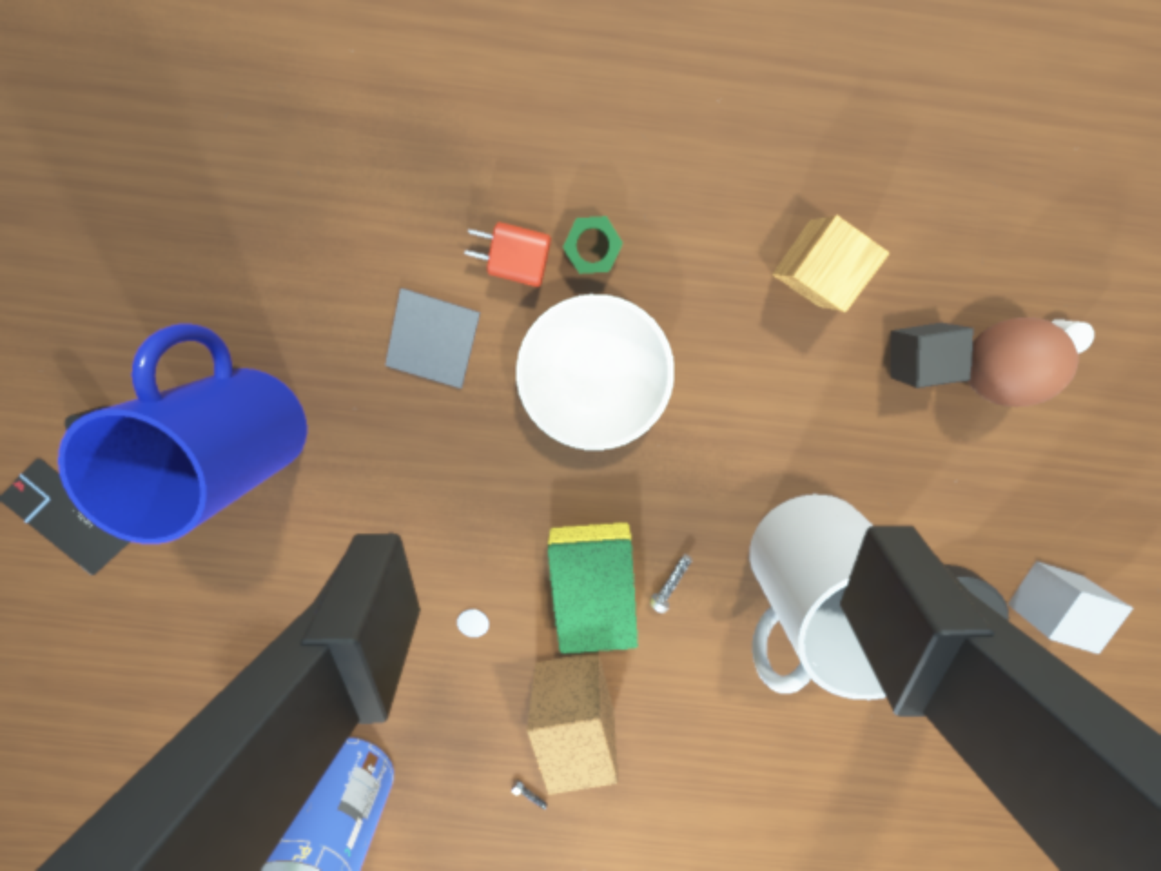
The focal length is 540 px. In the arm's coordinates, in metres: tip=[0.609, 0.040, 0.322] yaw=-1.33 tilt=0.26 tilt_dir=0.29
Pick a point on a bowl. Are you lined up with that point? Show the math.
Bowl: at (595, 372)
Spot straight below the gripper: (602, 365)
Error right in the image: about -0.004 m
Error up in the image: about -0.005 m
Image right, in the arm's axes = (cos(yaw), sin(yaw)) = (cos(-1.33), sin(-1.33)) = (0.238, -0.971)
Image up, in the arm's axes = (-sin(yaw), cos(yaw)) = (0.971, 0.238)
Move = error right * image right + error up * image up = -0.004 * (0.238, -0.971) + (-0.005) * (0.971, 0.238) = (-0.006, 0.003) m
Target = tip + move = (0.609, 0.040) + (-0.006, 0.003) = (0.603, 0.043) m
Length of the move = sqrt((-0.006)^2 + 0.003^2) = 0.007 m
Lined up (within 0.02 m)? 0.007 < 0.02, so yes
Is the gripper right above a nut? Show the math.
Nut: at (586, 225)
Spot straight below the gripper: (602, 365)
Error right in the image: about -0.009 m
Error up in the image: about 0.088 m
Image right, in the arm's axes = (cos(yaw), sin(yaw)) = (cos(-1.33), sin(-1.33)) = (0.238, -0.971)
Image up, in the arm's axes = (-sin(yaw), cos(yaw)) = (0.971, 0.238)
Move = error right * image right + error up * image up = -0.009 * (0.238, -0.971) + 0.088 * (0.971, 0.238) = (0.083, 0.030) m
Target = tip + move = (0.609, 0.040) + (0.083, 0.030) = (0.692, 0.070) m
Length of the move = sqrt(0.083^2 + 0.030^2) = 0.088 m
Lined up (within 0.02 m)? 0.088 >= 0.02, so no
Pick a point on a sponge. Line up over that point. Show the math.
Sponge: at (594, 588)
Spot straight below the gripper: (602, 365)
Error right in the image: about -0.008 m
Error up in the image: about -0.159 m
Image right, in the arm's axes = (cos(yaw), sin(yaw)) = (cos(-1.33), sin(-1.33)) = (0.238, -0.971)
Image up, in the arm's axes = (-sin(yaw), cos(yaw)) = (0.971, 0.238)
Move = error right * image right + error up * image up = -0.008 * (0.238, -0.971) + (-0.159) * (0.971, 0.238) = (-0.156, -0.030) m
Target = tip + move = (0.609, 0.040) + (-0.156, -0.030) = (0.453, 0.010) m
Length of the move = sqrt((-0.156)^2 + (-0.030)^2) = 0.159 m
Lined up before the move (within 0.02 m)? 0.159 >= 0.02, so no
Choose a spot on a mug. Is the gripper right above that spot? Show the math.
Mug: at (797, 579)
Spot straight below the gripper: (602, 365)
Error right in the image: about 0.117 m
Error up in the image: about -0.122 m
Image right, in the arm's axes = (cos(yaw), sin(yaw)) = (cos(-1.33), sin(-1.33)) = (0.238, -0.971)
Image up, in the arm's axes = (-sin(yaw), cos(yaw)) = (0.971, 0.238)
Move = error right * image right + error up * image up = 0.117 * (0.238, -0.971) + (-0.122) * (0.971, 0.238) = (-0.091, -0.143) m
Target = tip + move = (0.609, 0.040) + (-0.091, -0.143) = (0.518, -0.103) m
Length of the move = sqrt((-0.091)^2 + (-0.143)^2) = 0.169 m
Lined up (within 0.02 m)? 0.169 >= 0.02, so no
